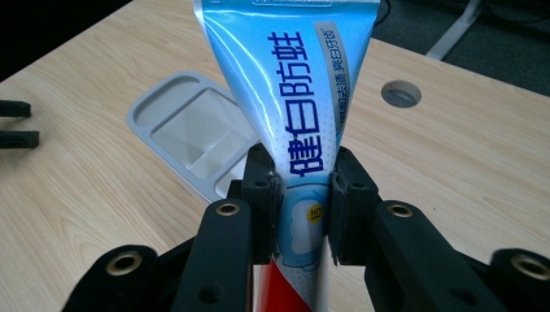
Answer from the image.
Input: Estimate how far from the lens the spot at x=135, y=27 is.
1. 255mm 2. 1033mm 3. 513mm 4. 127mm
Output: 3
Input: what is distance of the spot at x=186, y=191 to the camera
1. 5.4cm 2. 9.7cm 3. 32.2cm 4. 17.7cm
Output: 3
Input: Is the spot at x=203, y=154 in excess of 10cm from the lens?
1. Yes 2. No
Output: 1
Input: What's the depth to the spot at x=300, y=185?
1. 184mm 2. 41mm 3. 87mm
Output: 3
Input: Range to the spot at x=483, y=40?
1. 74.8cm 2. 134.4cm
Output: 2
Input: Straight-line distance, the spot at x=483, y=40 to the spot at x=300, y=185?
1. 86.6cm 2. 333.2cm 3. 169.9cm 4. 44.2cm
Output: 3
